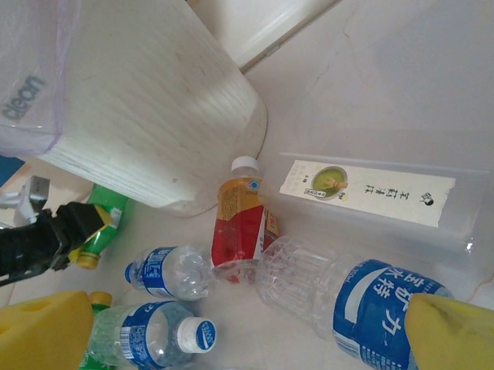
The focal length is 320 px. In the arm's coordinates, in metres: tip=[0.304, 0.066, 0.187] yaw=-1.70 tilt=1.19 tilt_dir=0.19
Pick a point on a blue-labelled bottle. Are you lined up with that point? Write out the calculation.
Blue-labelled bottle: pixel (368, 309)
Going straight down, the gripper lands at: (382, 357)
Gap right in the picture: about 0.000 m
Gap up in the picture: about 0.024 m
Picture right, in the arm's axes = (cos(yaw), sin(yaw)) = (cos(-1.70), sin(-1.70)) = (-0.129, -0.992)
Picture up, in the arm's axes = (-sin(yaw), cos(yaw)) = (0.992, -0.129)
Move = gap right * picture right + gap up * picture up = 0.000 * (-0.129, -0.992) + 0.024 * (0.992, -0.129) = (0.024, -0.003) m
Target = tip + move = (0.304, 0.066) + (0.024, -0.003) = (0.328, 0.063) m
Length of the move = sqrt(0.024^2 + (-0.003)^2) = 0.024 m
Lined up (within 0.02 m)? 0.024 >= 0.02, so no
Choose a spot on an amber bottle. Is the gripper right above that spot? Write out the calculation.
Amber bottle: pixel (238, 219)
Going straight down, the gripper lands at: (382, 357)
Gap right in the picture: about -0.099 m
Gap up in the picture: about 0.121 m
Picture right, in the arm's axes = (cos(yaw), sin(yaw)) = (cos(-1.70), sin(-1.70)) = (-0.129, -0.992)
Picture up, in the arm's axes = (-sin(yaw), cos(yaw)) = (0.992, -0.129)
Move = gap right * picture right + gap up * picture up = -0.099 * (-0.129, -0.992) + 0.121 * (0.992, -0.129) = (0.133, 0.083) m
Target = tip + move = (0.304, 0.066) + (0.133, 0.083) = (0.437, 0.149) m
Length of the move = sqrt(0.133^2 + 0.083^2) = 0.157 m
Lined up (within 0.02 m)? 0.157 >= 0.02, so no
